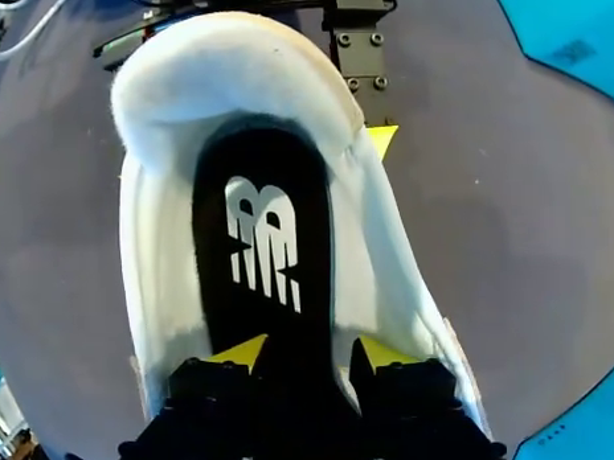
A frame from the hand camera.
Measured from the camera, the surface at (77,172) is 15.0 centimeters away.
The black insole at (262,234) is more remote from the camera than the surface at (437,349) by 3.0 centimeters.
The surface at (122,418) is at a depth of 15.8 centimeters.
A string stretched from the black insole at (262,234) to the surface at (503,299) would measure 17.7 centimeters.
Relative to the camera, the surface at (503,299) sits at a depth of 16.4 centimeters.
